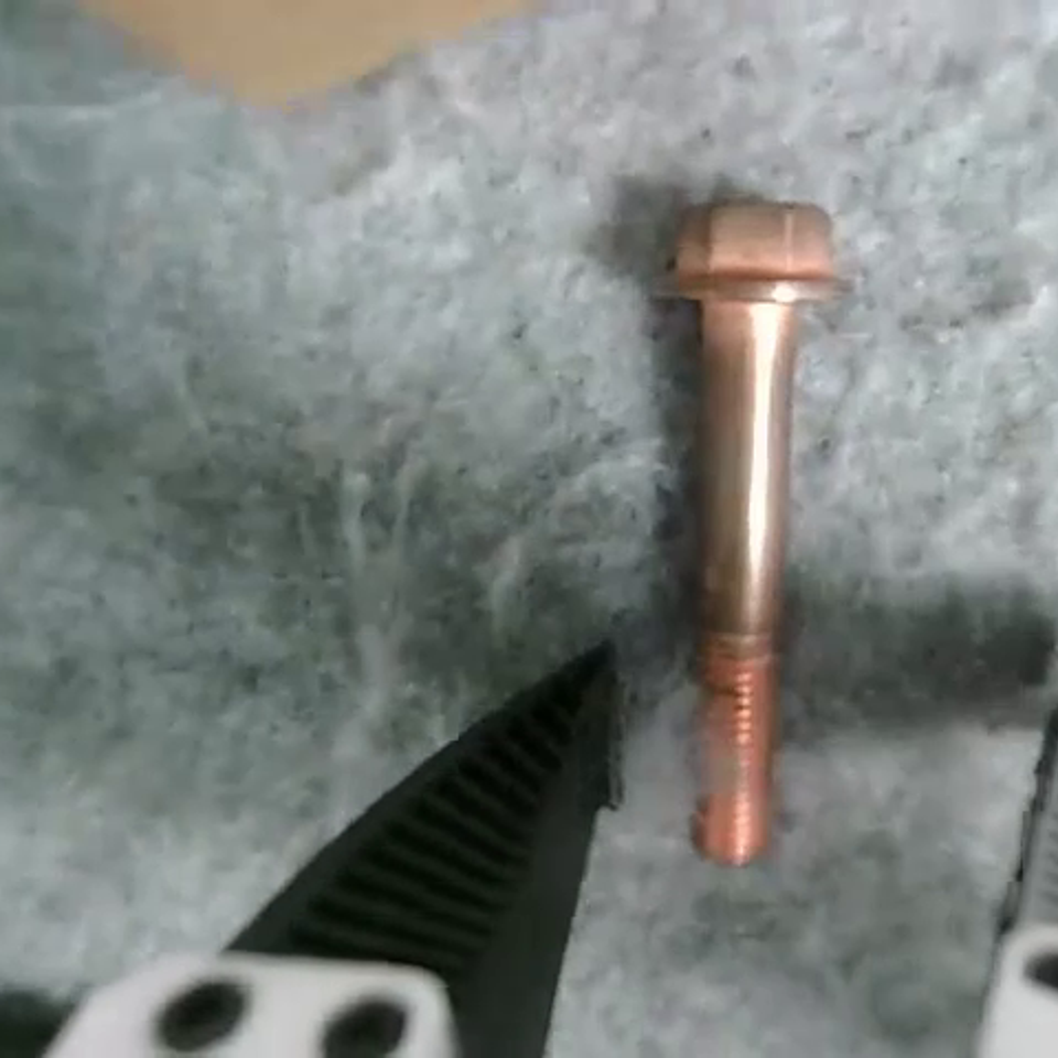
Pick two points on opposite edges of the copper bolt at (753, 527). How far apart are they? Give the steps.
Real size: about 7.0 cm
Edge pixels: (753, 201), (753, 856)
Apparent size = 856 - 201 = 655 px
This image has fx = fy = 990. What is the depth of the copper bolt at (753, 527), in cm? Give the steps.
Distance from the camera = focal length * real size / apparent size = 990 * 7.0 / 655 = 10.6 cm
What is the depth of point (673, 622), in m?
0.113
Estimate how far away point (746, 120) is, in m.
0.104
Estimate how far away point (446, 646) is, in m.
0.113
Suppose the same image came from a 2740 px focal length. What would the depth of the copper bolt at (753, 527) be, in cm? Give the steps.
Distance from the camera = focal length * real size / apparent size = 2740 * 7.0 / 655 = 29.3 cm
